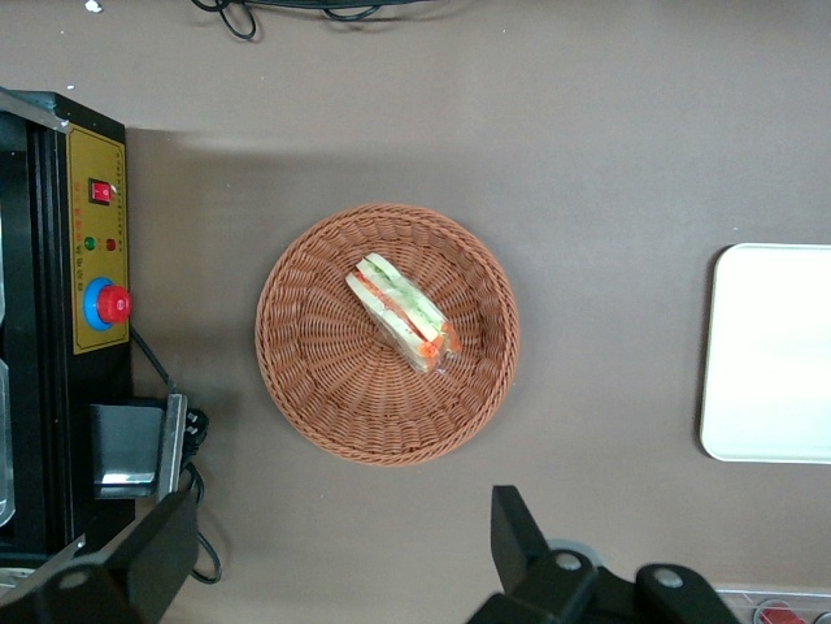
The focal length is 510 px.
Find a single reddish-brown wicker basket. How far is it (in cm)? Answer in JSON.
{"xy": [312, 389], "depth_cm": 60.3}
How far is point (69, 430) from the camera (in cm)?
50.8
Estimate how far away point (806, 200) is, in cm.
58.7
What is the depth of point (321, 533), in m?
0.643
